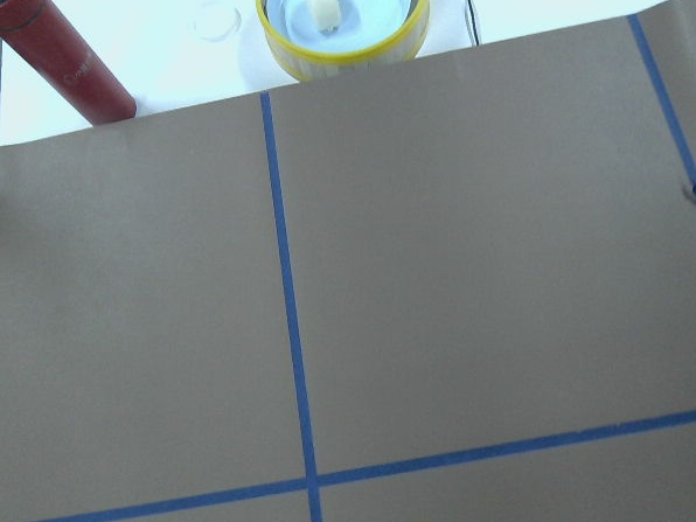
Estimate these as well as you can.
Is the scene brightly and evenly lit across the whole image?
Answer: No, the white area at the top is bright while the grey-brown surface is dimmer.
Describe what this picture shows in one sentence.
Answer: A grey-brown surface marked with blue lines fills most of the view, with part of a dark red cylinder and a yellow-rimmed round container holding a small pale piece on a white area along the top.
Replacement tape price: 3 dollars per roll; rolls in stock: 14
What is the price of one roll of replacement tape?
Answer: 3 dollars
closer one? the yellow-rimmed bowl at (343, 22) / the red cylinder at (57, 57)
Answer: The red cylinder.
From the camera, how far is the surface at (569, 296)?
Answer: 484 mm.
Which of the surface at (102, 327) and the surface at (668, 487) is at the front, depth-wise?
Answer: The surface at (668, 487).
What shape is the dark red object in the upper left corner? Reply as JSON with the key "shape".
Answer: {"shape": "cylinder"}
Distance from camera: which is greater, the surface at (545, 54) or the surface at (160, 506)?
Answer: The surface at (545, 54).
